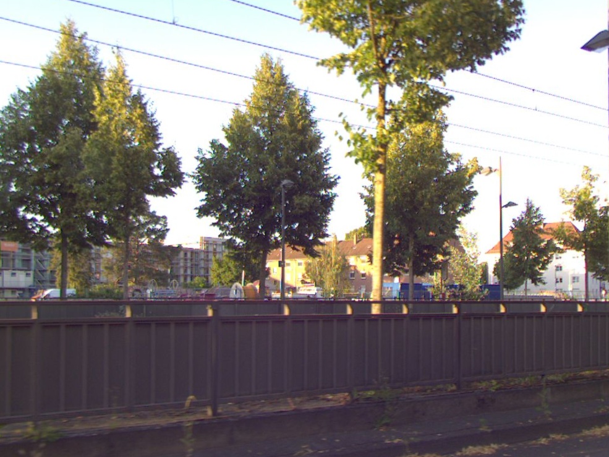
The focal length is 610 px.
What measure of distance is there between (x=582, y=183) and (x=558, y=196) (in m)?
1.91

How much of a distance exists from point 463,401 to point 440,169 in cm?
1590

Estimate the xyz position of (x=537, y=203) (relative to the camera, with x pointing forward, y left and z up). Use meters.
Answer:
(42.09, -15.96, 1.62)

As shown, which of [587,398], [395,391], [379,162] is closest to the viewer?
[395,391]

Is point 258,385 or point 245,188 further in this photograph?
point 245,188

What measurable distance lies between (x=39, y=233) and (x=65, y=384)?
23.5 meters

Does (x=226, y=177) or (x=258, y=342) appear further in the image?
(x=226, y=177)

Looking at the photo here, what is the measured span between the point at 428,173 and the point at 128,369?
17109mm

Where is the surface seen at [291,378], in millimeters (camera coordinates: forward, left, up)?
(5548, 121, -1338)

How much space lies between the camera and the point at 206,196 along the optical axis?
100 feet

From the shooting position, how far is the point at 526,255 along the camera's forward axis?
43021mm

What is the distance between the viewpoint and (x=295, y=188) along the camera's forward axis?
29855mm

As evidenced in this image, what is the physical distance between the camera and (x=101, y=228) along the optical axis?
91.5 ft

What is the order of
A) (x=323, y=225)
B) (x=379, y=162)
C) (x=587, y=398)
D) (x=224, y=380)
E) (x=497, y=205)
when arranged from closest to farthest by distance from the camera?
(x=224, y=380) → (x=379, y=162) → (x=587, y=398) → (x=497, y=205) → (x=323, y=225)

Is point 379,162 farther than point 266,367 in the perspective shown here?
Yes

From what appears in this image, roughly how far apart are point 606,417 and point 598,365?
1.29 metres

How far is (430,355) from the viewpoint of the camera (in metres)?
6.45

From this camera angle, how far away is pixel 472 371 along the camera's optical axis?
264 inches

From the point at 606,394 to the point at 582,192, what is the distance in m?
20.3

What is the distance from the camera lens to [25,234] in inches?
1024

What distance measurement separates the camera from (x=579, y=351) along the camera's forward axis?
7.73 meters

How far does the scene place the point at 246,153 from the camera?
2962 cm

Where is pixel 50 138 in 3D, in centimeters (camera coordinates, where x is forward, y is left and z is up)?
(2562, 1055, 355)
